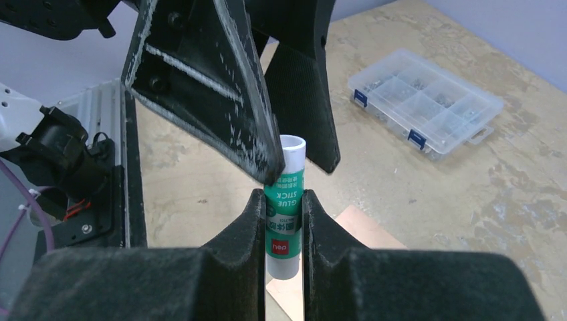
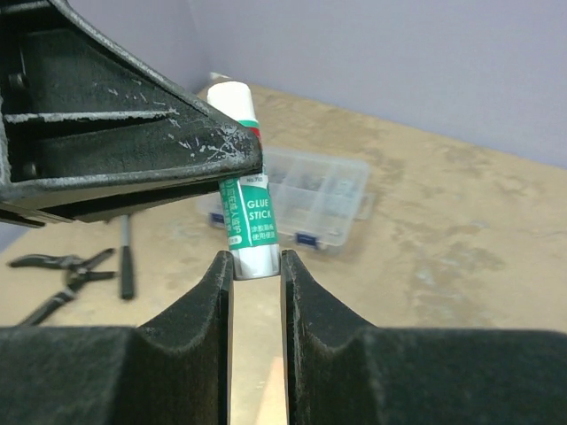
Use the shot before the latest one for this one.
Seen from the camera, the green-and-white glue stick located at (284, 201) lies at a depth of 5.0 inches.
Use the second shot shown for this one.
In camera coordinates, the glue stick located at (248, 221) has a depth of 5.5 inches.
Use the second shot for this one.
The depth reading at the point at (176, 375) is 2.1 inches.
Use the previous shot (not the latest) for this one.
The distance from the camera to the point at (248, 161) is 4.6 inches.
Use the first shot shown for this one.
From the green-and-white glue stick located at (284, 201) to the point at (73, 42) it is 26.3 inches.
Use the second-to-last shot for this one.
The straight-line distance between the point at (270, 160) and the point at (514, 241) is 15.1 inches.
